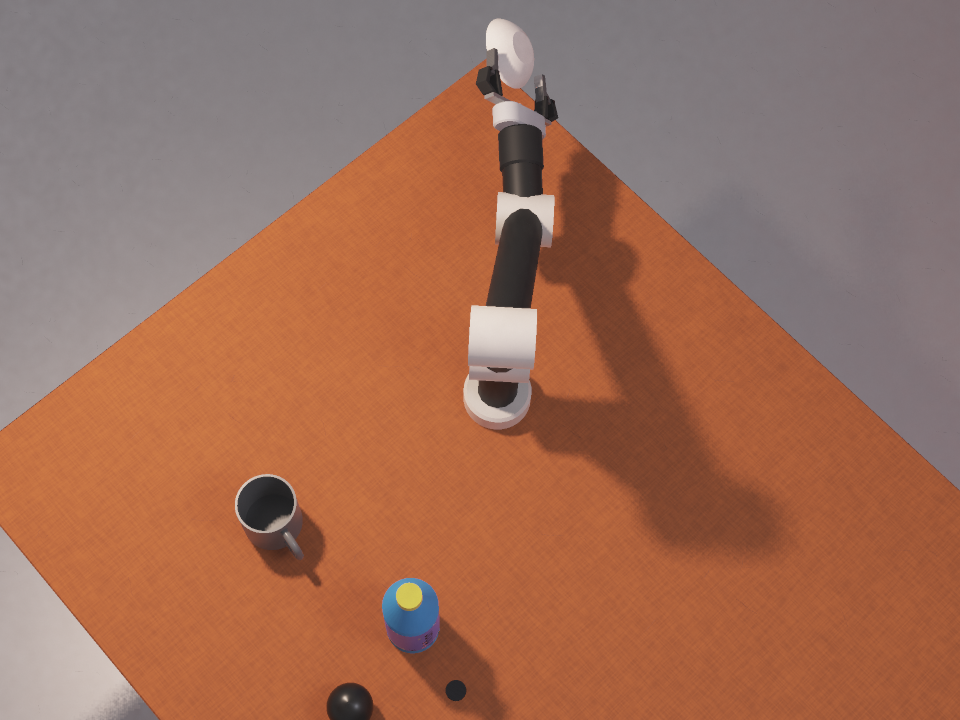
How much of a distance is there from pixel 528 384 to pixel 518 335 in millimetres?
310

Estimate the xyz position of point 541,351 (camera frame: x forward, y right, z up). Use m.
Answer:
(1.932, 0.083, 0.012)

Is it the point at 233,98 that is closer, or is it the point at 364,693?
the point at 364,693

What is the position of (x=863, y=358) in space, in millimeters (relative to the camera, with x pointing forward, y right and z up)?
(2933, 790, 3)

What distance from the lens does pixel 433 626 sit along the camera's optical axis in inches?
66.62

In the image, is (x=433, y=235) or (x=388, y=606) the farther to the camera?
(x=433, y=235)

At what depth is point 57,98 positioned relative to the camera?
3.145 metres

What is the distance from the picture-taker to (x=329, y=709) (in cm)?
169.9

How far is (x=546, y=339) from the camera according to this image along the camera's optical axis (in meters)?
1.939

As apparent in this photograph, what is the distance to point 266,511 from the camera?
1.834 meters

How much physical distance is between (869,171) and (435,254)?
146.8 centimetres

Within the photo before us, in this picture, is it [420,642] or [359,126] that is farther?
[359,126]

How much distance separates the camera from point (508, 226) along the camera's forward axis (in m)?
1.806

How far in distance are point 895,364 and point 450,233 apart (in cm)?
130.5

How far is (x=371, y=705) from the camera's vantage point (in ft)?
5.600

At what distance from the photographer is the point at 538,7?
10.699 ft

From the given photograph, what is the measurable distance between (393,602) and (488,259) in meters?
0.548
